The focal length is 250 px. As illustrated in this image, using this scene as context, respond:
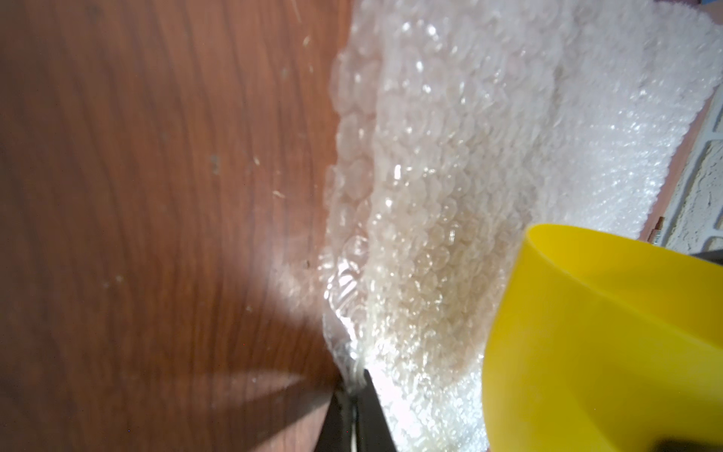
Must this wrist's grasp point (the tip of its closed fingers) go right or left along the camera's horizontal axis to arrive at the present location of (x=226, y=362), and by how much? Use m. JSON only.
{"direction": "left", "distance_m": 0.033}

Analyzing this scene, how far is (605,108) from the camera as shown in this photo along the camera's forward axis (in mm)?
141

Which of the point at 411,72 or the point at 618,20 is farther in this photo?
the point at 618,20

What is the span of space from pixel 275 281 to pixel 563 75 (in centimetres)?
13.8

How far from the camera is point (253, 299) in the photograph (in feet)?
0.206

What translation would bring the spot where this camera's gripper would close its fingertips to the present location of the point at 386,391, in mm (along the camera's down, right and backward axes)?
(10, 12, -7)

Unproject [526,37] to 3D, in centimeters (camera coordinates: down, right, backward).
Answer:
(-6.2, 5.8, -8.6)

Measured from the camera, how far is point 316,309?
74 millimetres

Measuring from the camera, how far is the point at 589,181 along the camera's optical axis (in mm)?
159

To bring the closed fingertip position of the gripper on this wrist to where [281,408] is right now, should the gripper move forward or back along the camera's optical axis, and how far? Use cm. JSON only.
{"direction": "back", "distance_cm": 1.8}

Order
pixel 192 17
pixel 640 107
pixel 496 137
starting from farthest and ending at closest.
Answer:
1. pixel 640 107
2. pixel 496 137
3. pixel 192 17

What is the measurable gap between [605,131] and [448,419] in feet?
0.598

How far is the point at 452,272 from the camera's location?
0.104 meters

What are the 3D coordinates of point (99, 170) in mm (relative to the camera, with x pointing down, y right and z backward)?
(-10, -43, -43)

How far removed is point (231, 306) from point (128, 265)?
0.021 m

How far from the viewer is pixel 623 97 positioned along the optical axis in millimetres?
150

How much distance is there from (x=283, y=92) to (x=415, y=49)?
0.036m

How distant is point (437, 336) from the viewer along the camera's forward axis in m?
0.113

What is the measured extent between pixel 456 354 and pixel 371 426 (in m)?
0.078

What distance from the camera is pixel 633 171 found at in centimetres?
20.1

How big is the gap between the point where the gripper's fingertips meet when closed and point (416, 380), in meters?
0.034

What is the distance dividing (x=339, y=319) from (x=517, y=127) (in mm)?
95

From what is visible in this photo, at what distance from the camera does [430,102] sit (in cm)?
7.1

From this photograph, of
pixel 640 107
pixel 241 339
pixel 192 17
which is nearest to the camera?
pixel 192 17

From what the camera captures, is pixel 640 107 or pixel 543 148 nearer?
pixel 543 148

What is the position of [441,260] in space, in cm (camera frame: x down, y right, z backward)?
(1.0, 3.3, -9.7)
